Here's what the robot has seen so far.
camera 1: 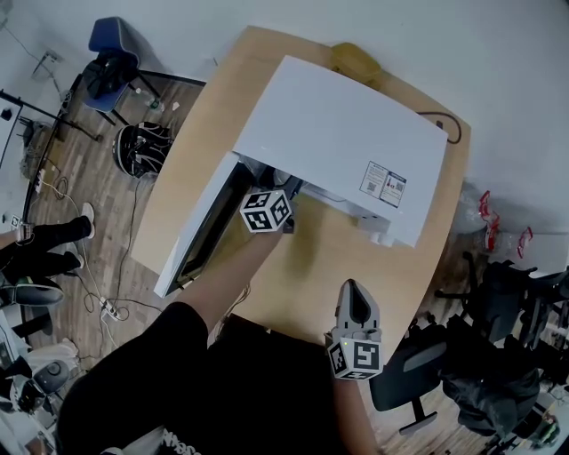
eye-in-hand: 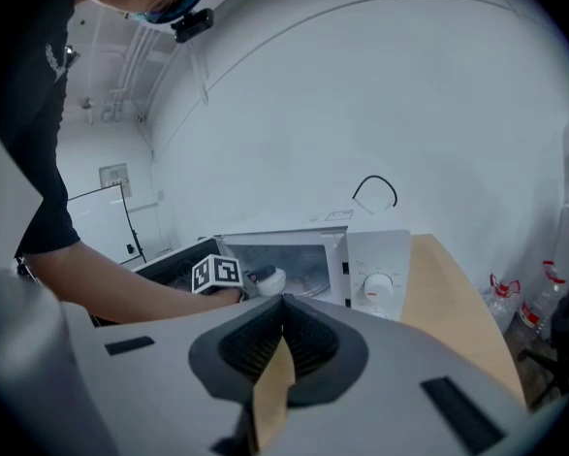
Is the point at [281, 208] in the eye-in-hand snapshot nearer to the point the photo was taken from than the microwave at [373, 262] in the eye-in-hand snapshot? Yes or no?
No.
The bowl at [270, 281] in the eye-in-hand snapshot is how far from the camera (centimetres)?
It's 37.2 cm away.
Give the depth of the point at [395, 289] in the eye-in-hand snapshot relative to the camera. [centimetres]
Maybe 16.0 cm.
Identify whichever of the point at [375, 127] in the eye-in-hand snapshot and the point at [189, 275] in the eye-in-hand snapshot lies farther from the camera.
The farther one is the point at [375, 127] in the eye-in-hand snapshot.
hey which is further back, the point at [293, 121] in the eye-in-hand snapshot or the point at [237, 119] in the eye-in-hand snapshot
It would be the point at [237, 119] in the eye-in-hand snapshot.
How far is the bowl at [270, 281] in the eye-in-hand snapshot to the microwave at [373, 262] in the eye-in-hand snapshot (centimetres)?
approx 27.2 cm
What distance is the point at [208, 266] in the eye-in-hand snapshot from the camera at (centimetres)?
It's roughly 25.5 cm from the lens.
